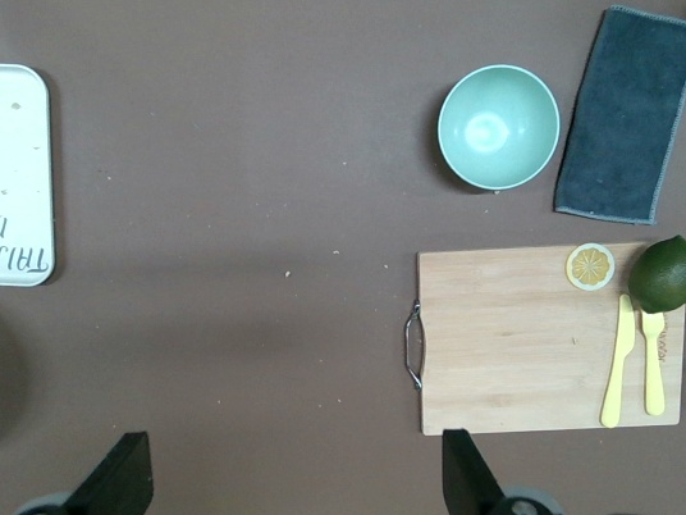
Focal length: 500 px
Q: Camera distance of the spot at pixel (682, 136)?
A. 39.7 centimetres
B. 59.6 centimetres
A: B
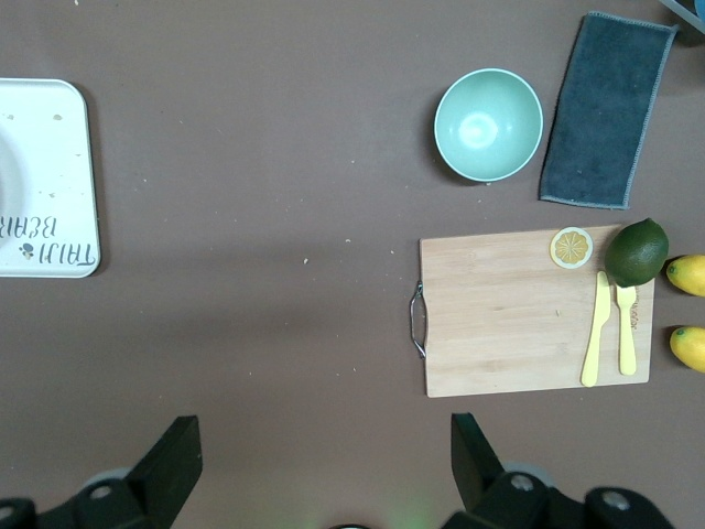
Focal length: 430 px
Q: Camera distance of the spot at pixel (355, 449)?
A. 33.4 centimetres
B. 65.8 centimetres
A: B
